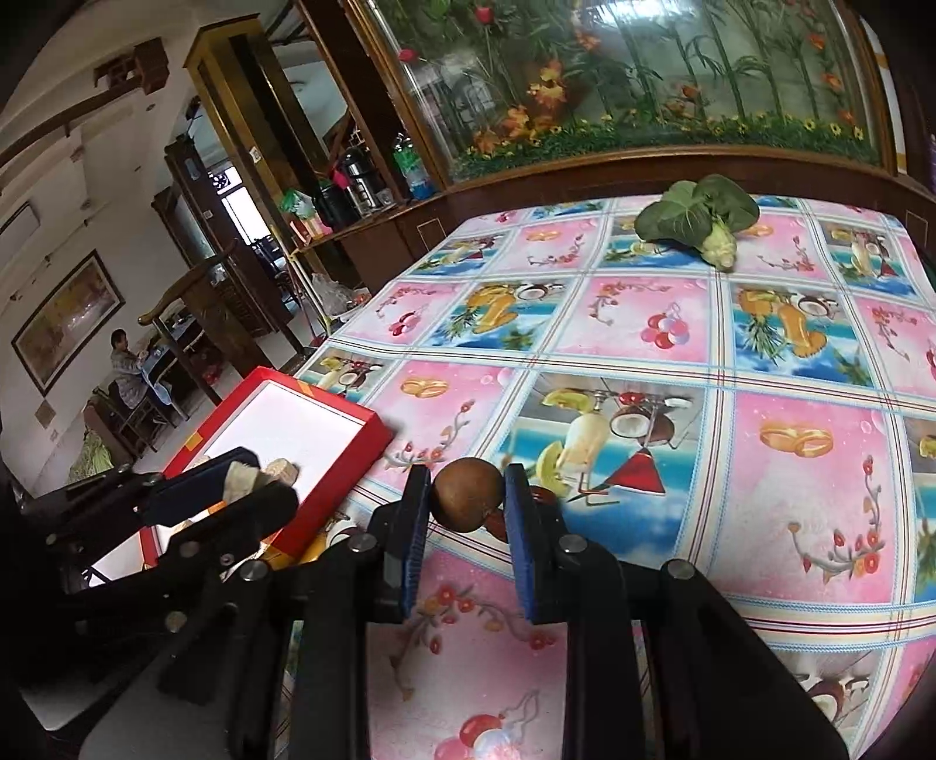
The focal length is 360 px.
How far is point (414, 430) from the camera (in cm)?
28.0
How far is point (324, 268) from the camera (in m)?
2.001
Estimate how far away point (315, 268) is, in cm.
202.4
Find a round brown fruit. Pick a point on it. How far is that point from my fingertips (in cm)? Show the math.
Where the fingertips would meet: at (467, 484), depth: about 12.9 cm
Round brown fruit: at (467, 494), depth: about 11.0 cm
Ahead = object depth - fingertip depth = 11.0 - 12.9 = -1.9 cm
Right of the fingertips: about 0.0 cm
Down from the fingertips: about -0.2 cm
Distance = sqrt(ahead^2 + right^2 + down^2) = sqrt((-1.9)^2 + 0.0^2 + (-0.2)^2) = 1.9 cm
